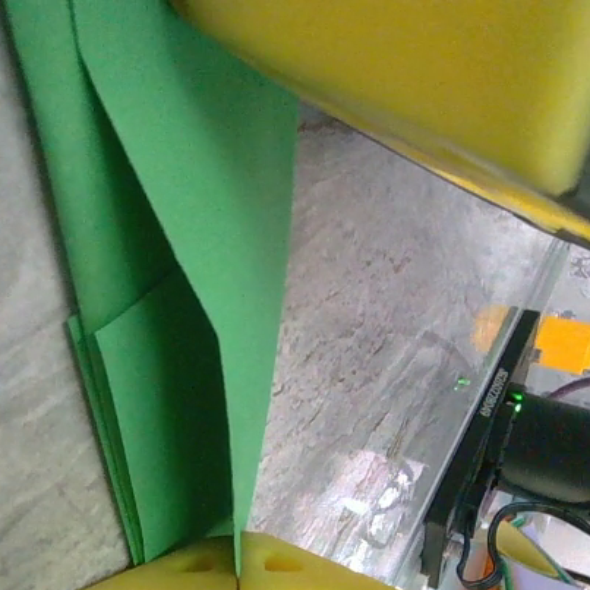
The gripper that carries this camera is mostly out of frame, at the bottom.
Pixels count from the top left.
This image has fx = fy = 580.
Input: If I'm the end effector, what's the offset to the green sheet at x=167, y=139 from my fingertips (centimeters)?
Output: 0.7 cm to the left, 6.6 cm up and 0.9 cm back from the fingertips.
